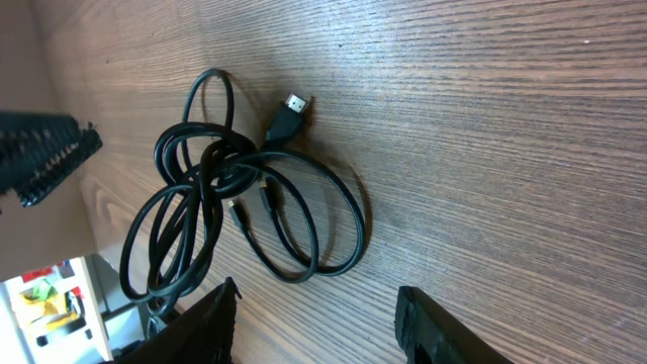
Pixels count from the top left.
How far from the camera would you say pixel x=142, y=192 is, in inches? Close to 19.8 inches.
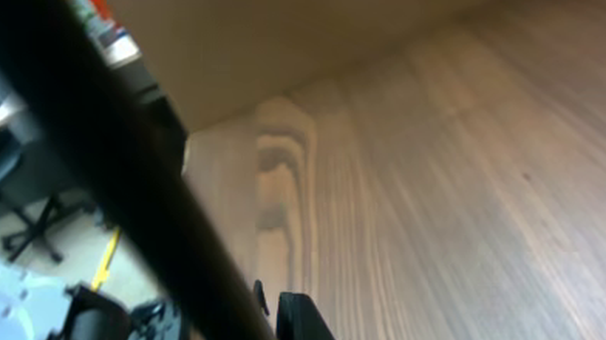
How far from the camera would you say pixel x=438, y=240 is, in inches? Close to 20.3 inches.
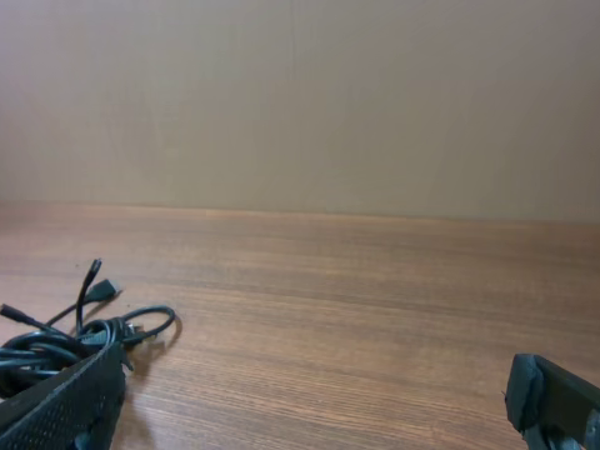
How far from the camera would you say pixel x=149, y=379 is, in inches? Close to 14.3 inches.
